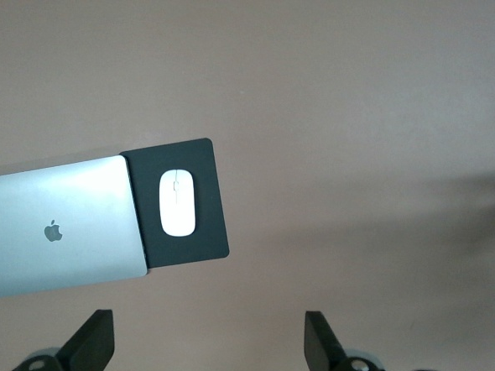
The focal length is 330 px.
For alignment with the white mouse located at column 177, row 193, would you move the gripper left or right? Left.
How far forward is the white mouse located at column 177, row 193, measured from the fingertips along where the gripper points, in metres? 0.382m.
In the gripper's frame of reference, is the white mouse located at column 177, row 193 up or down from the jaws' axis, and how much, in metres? Up 0.048m.
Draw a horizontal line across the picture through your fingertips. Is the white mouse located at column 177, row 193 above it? Yes.
